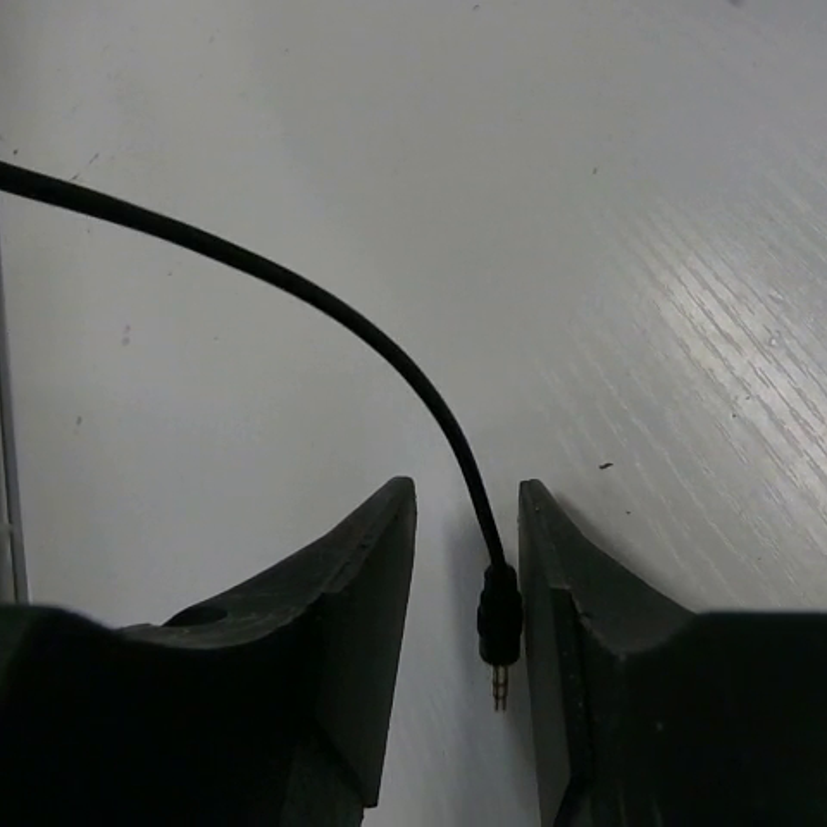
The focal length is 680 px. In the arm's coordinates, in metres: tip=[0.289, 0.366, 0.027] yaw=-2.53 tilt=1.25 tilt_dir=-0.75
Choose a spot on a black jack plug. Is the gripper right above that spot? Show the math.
Black jack plug: at (500, 624)
Spot straight below the gripper: (480, 500)
Error right in the picture ≈ 0.007 m
Error up in the picture ≈ -0.027 m
Picture right, in the arm's axes = (cos(yaw), sin(yaw)) = (cos(-2.53), sin(-2.53)) = (-0.819, -0.574)
Picture up, in the arm's axes = (-sin(yaw), cos(yaw)) = (0.574, -0.819)
Move = error right · picture right + error up · picture up = 0.007 · (-0.819, -0.574) + (-0.027) · (0.574, -0.819) = (-0.021, 0.018) m
Goal = tip + move = (0.289, 0.366) + (-0.021, 0.018) = (0.268, 0.384) m
Length of the move = √((-0.021)² + 0.018²) = 0.028 m
Lined up (within 0.02 m)? 0.028 ≥ 0.02, so no
